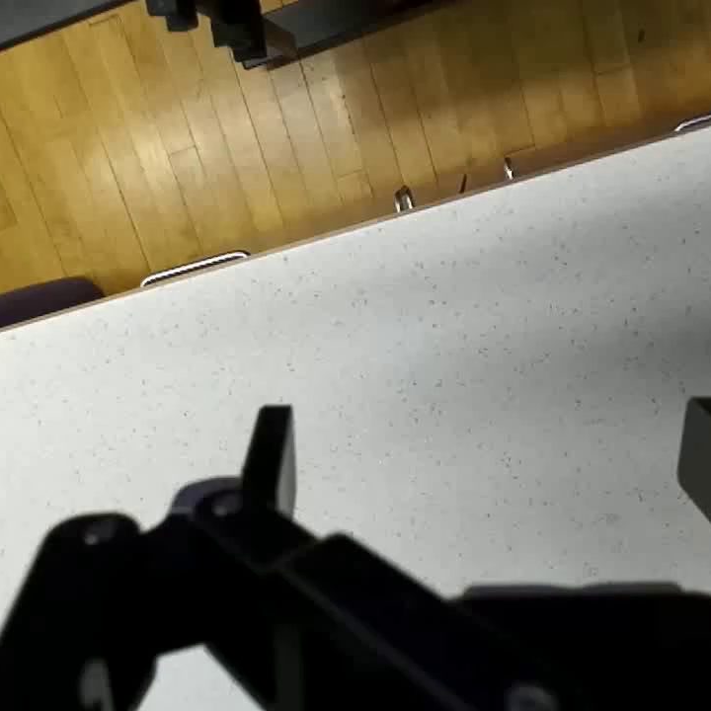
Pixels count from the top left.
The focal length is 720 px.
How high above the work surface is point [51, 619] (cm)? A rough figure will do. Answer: Around 38 centimeters.
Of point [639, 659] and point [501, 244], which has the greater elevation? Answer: Point [639, 659].
